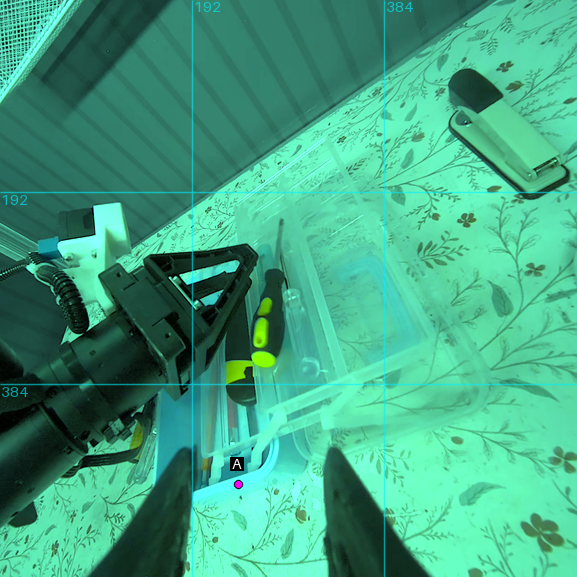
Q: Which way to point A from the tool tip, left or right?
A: Left
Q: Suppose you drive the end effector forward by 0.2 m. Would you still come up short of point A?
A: No
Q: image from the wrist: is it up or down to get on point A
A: Down
